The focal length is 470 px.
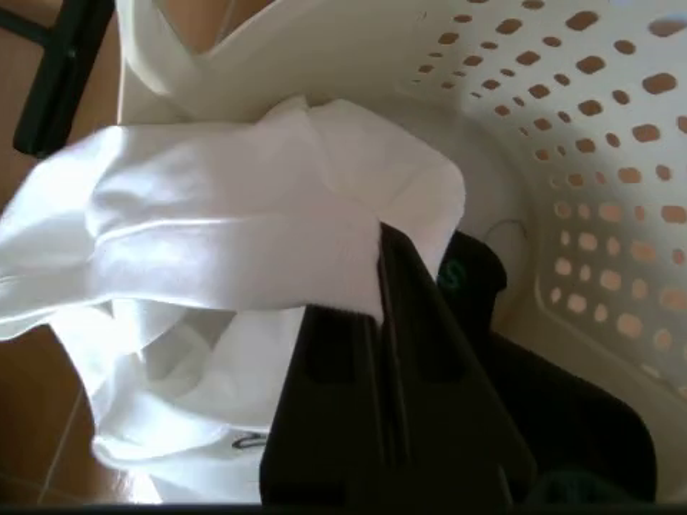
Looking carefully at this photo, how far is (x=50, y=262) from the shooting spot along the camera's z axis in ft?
0.725

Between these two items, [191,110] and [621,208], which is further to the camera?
[621,208]

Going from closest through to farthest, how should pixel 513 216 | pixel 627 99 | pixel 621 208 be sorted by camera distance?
pixel 627 99
pixel 621 208
pixel 513 216

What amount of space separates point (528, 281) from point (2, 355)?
2.063 ft

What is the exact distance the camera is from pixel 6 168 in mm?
510

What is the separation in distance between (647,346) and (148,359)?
383 millimetres

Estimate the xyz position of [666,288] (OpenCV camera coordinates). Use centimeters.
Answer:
(25.9, 2.5, 37.5)

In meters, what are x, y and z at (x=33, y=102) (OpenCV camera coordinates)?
(-0.327, -0.164, 0.479)

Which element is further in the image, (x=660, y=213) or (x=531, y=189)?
(x=531, y=189)

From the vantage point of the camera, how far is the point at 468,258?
0.535 meters

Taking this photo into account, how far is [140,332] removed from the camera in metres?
0.208

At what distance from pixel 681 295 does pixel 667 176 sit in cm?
9.3

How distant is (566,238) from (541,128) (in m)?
0.125

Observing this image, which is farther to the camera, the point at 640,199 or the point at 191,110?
the point at 640,199

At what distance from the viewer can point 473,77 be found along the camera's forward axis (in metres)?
0.423

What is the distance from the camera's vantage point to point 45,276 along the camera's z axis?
0.221 metres

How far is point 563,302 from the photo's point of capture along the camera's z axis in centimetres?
49.1

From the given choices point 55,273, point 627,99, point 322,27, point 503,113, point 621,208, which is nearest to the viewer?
point 55,273

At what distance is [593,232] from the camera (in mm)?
453

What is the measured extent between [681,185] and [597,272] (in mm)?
132

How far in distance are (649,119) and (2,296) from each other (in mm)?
418

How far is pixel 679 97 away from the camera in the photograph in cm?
30.1

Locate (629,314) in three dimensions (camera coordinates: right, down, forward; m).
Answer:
(0.251, 0.050, 0.410)
